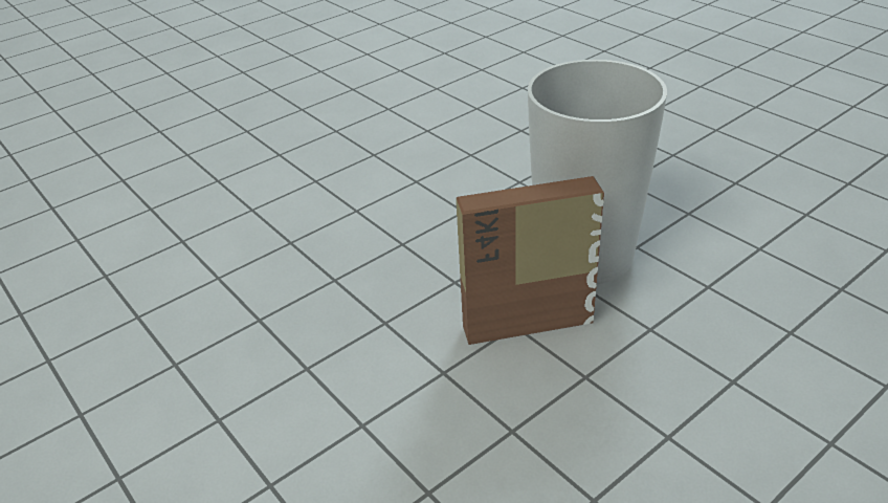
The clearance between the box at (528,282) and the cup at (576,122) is 1.0 centimetres.
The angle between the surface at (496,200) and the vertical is 89°.
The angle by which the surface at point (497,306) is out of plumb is 0°.
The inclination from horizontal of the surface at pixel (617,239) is 86°.
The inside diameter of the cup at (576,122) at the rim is 4.9 centimetres.
